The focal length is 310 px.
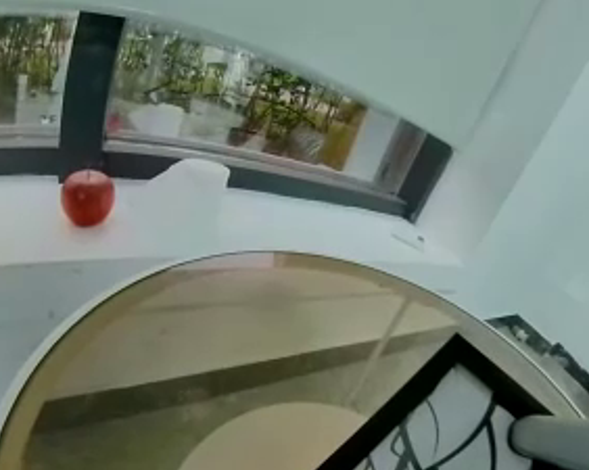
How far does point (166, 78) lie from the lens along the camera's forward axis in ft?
2.520

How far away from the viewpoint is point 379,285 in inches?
18.37

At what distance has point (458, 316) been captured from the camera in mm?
433

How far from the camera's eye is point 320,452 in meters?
0.427

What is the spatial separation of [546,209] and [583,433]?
1.102m

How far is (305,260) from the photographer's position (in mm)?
439

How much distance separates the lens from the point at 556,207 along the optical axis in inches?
36.98

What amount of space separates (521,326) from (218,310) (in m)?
1.730

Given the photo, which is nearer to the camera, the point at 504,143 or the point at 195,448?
the point at 195,448

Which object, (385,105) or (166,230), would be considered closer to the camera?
(166,230)

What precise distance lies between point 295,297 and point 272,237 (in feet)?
0.621

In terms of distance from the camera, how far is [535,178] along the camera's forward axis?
77.6cm

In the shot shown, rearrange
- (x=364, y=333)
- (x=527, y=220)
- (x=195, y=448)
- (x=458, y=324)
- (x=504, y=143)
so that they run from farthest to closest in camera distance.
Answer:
(x=527, y=220), (x=504, y=143), (x=364, y=333), (x=458, y=324), (x=195, y=448)

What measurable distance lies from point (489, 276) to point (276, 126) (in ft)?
2.827

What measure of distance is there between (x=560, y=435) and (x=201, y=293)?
0.362 metres

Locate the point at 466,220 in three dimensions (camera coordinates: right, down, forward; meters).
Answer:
(0.503, -0.066, 0.870)

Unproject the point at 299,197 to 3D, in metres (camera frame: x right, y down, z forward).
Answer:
(0.012, -0.098, 0.864)

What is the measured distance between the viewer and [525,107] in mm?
740

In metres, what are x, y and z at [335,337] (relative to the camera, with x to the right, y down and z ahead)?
(0.061, 0.161, 0.486)

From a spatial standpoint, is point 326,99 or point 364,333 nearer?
point 364,333

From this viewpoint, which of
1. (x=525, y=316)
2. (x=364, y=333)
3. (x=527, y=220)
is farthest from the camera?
(x=525, y=316)

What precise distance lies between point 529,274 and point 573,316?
0.484m

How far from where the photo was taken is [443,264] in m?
0.807
